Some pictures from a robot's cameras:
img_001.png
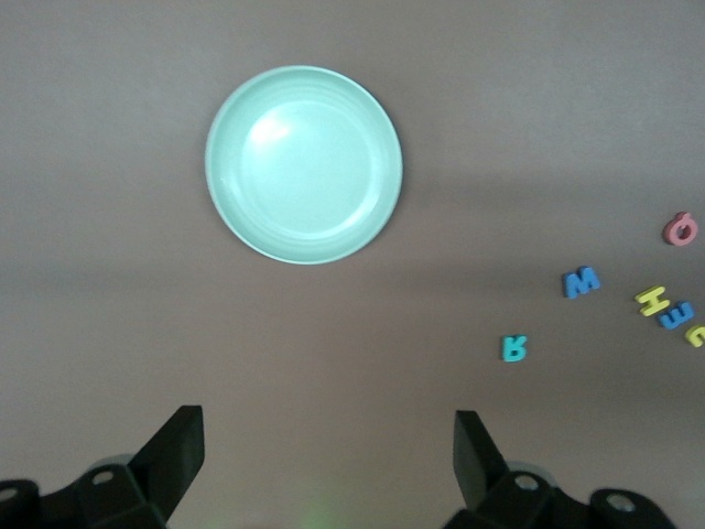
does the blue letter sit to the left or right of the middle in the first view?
right

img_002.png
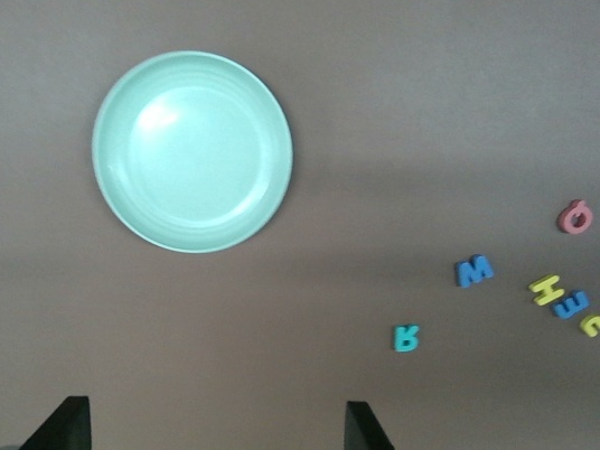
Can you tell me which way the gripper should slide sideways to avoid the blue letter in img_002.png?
left

